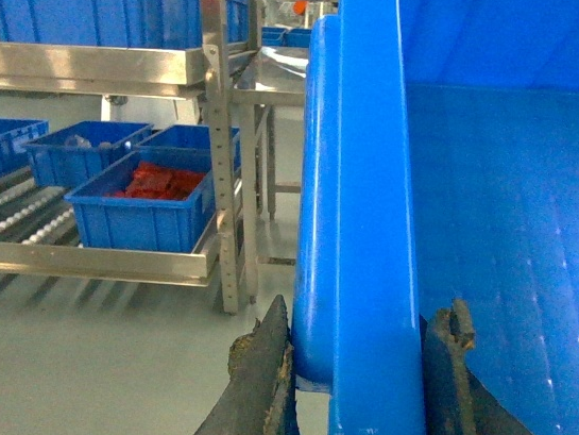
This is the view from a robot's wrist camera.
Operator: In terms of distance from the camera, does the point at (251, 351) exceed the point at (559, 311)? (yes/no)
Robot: No
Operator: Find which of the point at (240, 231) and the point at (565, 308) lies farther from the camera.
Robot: The point at (240, 231)
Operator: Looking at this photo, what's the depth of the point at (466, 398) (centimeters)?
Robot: ~6.5 cm
